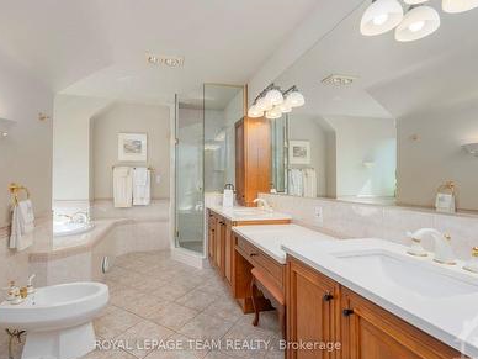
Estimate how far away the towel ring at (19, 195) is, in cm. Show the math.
Edge pixels: (9, 193), (30, 193)
Real size: about 16.9 cm
Apparent size = 30 - 9 = 21 px
Focal length: about 250 px
Distance from the camera = focal length * real size / apparent size = 250 * 16.9 / 21 = 201.2 cm
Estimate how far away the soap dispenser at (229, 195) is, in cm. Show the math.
Edge pixels: (229, 183), (228, 208)
Real size: about 32.7 cm
Apparent size = sqrt((229 - 228)^2 + (208 - 183)^2) = 25 px
Distance from the camera = focal length * real size / apparent size = 250 * 32.7 / 25 = 327.0 cm
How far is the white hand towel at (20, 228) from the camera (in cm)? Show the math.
Edge pixels: (24, 200), (20, 251)
Real size: about 39.5 cm
Apparent size = sqrt((24 - 20)^2 + (251 - 200)^2) = 51 px
Distance from the camera = focal length * real size / apparent size = 250 * 39.5 / 51 = 193.6 cm
